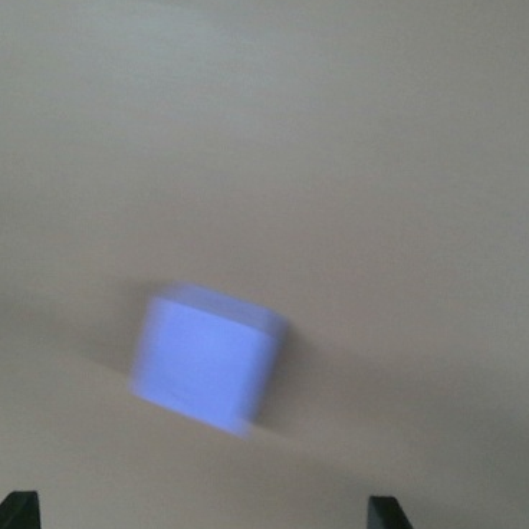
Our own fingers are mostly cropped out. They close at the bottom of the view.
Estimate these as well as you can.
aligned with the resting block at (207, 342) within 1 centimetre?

no

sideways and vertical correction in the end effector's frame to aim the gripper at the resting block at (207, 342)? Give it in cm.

Move 0.8 centimetres left and 2.4 centimetres up.

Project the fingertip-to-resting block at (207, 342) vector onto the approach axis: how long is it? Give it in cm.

The resting block at (207, 342) is 13.9 centimetres ahead.

